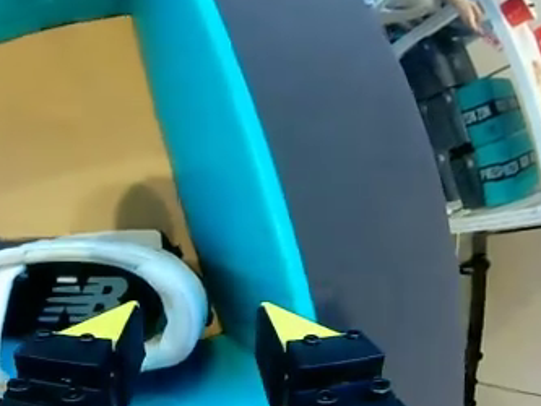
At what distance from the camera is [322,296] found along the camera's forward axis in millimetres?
306

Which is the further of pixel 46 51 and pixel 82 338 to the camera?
pixel 46 51

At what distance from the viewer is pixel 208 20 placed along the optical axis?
0.134 metres

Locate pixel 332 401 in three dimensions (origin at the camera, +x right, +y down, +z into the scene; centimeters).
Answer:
(1.7, 4.8, 7.3)

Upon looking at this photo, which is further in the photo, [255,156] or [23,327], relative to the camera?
[23,327]

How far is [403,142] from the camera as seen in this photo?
1.253 feet

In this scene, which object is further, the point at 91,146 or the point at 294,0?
the point at 294,0

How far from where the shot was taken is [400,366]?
0.345 meters

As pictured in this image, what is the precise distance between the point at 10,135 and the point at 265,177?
204 millimetres

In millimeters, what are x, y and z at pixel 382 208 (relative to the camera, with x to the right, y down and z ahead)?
(120, 7, 351)

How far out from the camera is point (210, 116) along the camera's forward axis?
0.533 ft

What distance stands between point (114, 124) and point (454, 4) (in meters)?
1.082

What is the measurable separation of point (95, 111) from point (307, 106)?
0.648 ft

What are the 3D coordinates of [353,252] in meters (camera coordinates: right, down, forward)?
(0.082, 0.048, 0.327)

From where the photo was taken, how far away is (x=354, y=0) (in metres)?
0.388

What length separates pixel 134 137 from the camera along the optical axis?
0.798 ft

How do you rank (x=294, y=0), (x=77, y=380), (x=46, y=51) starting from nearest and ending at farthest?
(x=77, y=380), (x=46, y=51), (x=294, y=0)

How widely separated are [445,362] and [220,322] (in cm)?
33.5

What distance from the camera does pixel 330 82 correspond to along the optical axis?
34.4cm

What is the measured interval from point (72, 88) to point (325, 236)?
0.834ft

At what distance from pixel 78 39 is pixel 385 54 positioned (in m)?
0.354

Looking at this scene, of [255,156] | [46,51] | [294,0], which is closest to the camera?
[255,156]

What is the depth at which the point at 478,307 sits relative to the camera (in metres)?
1.576
